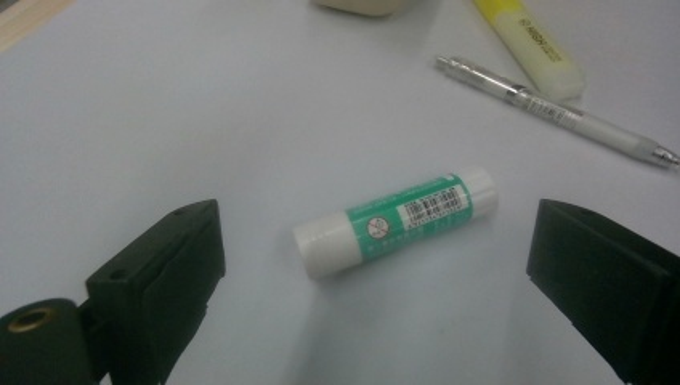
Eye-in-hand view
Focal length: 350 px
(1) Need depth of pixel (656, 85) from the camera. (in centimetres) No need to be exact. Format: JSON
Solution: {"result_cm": 22}
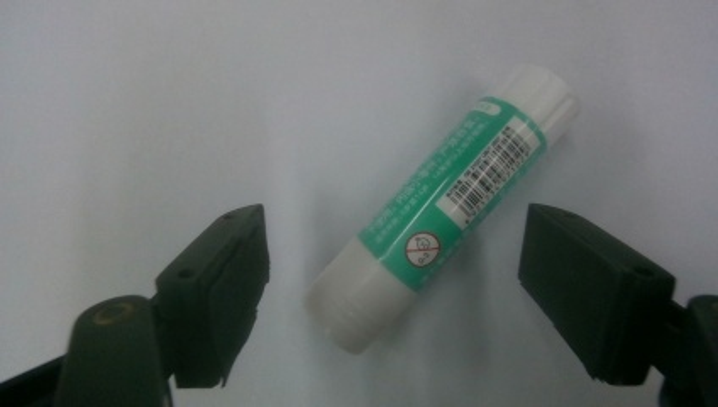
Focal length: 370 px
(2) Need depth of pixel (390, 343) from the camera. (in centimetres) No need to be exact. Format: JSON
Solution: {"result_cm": 13}
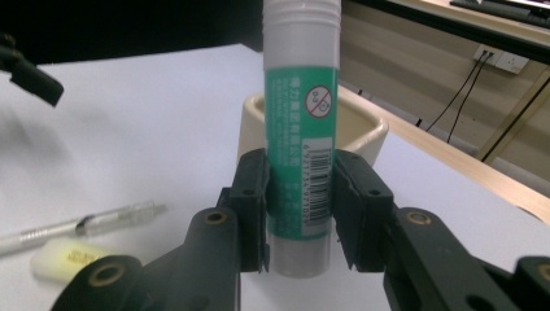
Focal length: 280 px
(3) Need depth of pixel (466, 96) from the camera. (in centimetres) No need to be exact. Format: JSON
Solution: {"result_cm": 124}
